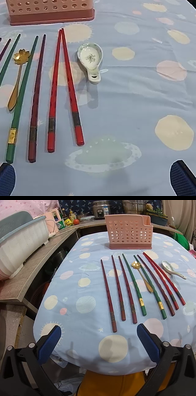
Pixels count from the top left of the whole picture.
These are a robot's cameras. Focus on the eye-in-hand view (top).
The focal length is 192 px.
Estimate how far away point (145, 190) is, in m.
0.166
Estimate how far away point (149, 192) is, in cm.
16.5
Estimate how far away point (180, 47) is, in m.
0.305
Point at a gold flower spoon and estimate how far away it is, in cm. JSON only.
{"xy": [18, 77], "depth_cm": 26.0}
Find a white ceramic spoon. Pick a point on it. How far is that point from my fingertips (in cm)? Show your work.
Where the fingertips would meet: pixel (95, 164), depth ≈ 12.9 cm
White ceramic spoon: pixel (90, 59), depth ≈ 27.6 cm
Forward = object depth - fingertip depth = 27.6 - 12.9 = 14.7 cm
Right of the fingertips ≈ -0.6 cm
Down from the fingertips ≈ -11.3 cm
Distance = √(forward² + right² + down²) = √(14.7² + (-0.6)² + (-11.3)²) = 18.6 cm
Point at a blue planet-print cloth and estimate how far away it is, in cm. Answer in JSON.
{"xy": [170, 94], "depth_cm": 23.7}
